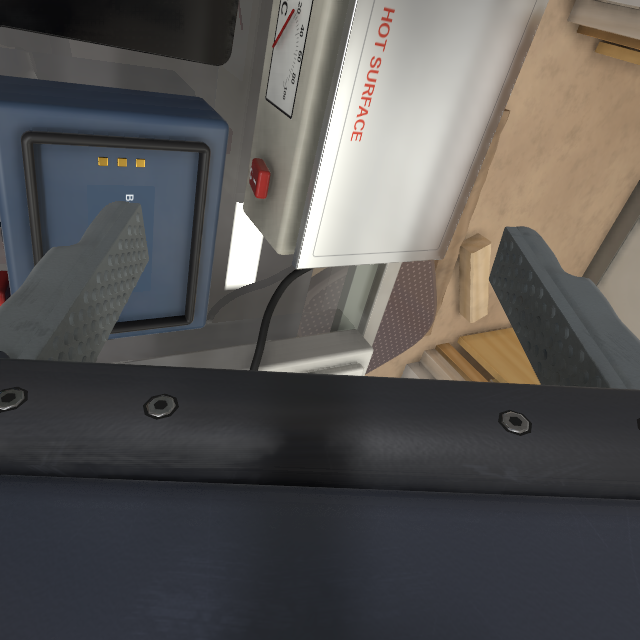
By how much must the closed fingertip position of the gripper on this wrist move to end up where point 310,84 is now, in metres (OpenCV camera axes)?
(-0.005, -0.085, 0.075)

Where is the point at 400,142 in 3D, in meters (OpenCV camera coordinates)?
(0.041, -0.091, 0.261)

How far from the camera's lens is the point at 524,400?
7.7 cm

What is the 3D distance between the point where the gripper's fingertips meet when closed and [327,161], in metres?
0.100

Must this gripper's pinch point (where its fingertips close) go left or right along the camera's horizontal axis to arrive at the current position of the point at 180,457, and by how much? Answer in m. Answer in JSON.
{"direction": "left", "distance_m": 0.019}

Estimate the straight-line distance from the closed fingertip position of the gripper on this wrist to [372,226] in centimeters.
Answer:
13.1

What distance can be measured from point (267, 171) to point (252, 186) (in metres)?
0.016

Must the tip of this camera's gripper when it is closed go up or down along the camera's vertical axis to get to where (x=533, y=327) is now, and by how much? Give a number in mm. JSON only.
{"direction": "down", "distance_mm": 26}

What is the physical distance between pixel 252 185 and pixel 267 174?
0.016 meters

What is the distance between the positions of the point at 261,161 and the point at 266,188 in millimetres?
18

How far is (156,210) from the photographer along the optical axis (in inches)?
9.91

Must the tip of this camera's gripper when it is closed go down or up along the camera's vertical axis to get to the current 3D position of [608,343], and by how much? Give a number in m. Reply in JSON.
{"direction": "down", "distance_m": 0.030}

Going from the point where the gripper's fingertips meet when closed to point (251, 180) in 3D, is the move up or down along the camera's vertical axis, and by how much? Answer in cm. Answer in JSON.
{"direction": "up", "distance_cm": 5.4}

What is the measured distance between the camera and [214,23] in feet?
0.844

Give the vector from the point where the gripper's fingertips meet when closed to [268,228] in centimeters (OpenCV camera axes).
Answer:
(-3.0, -2.8, 13.0)

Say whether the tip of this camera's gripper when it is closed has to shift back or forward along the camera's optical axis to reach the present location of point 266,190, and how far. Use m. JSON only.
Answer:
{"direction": "forward", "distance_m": 0.117}

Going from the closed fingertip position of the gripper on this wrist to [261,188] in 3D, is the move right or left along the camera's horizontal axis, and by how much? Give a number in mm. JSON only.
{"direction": "left", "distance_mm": 33}

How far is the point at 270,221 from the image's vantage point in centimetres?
28.8

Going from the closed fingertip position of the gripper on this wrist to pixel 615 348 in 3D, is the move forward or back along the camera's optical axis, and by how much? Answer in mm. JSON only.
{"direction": "back", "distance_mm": 52}

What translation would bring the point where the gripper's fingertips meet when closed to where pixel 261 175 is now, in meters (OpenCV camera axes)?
(-0.032, -0.053, 0.111)
